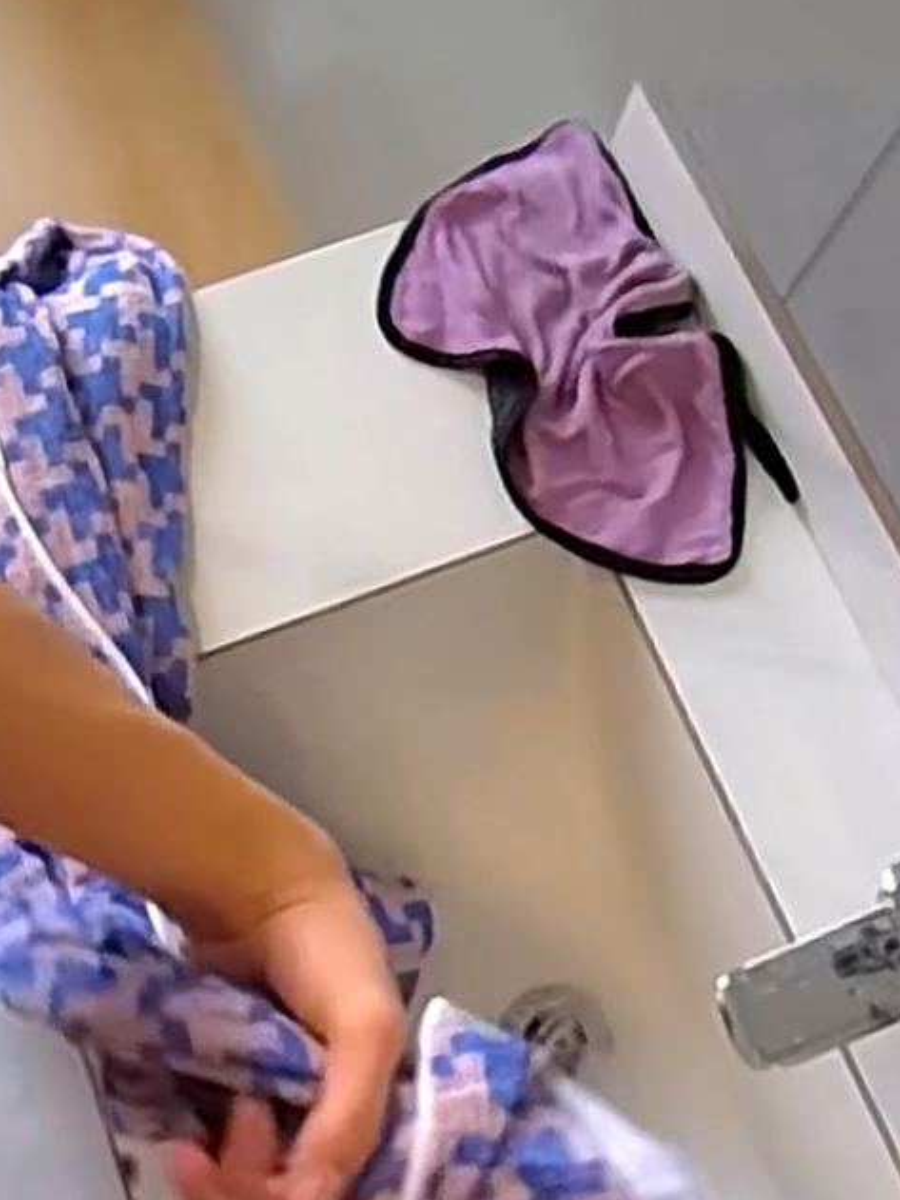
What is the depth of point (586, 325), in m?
0.689
